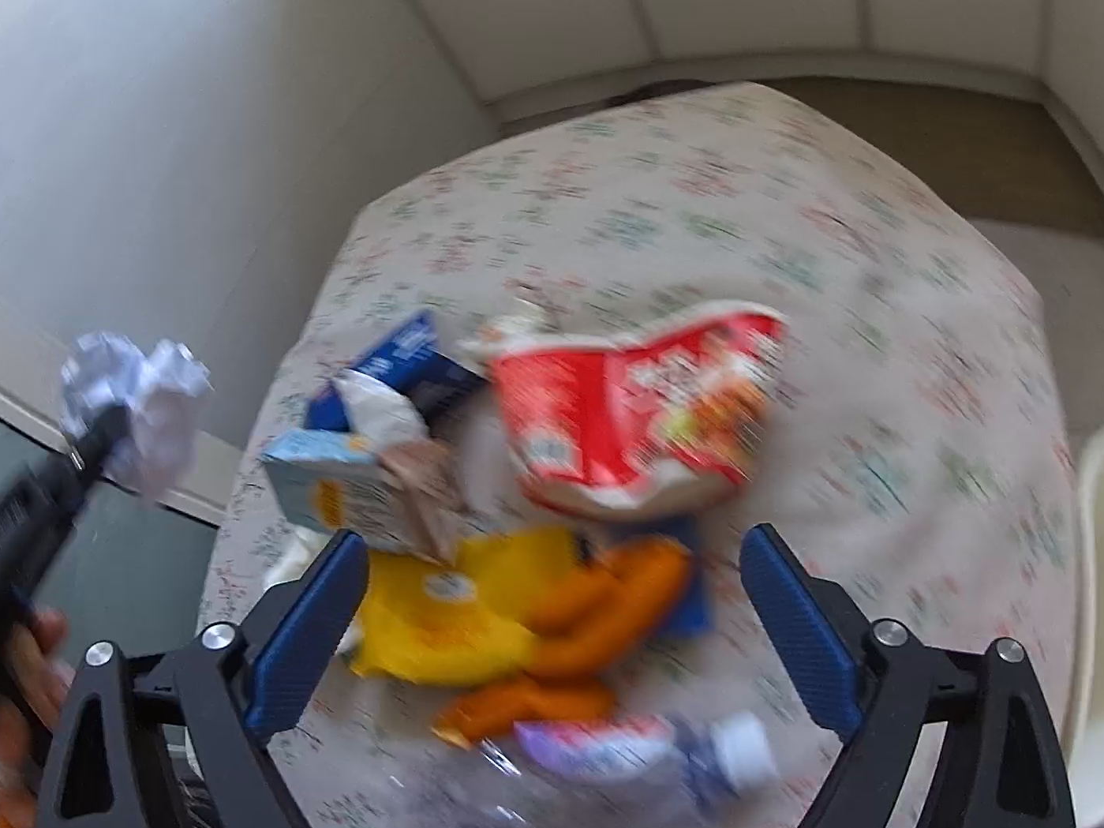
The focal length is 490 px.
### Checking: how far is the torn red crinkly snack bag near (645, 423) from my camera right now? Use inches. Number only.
8.1

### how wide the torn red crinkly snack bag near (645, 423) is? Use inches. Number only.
4.3

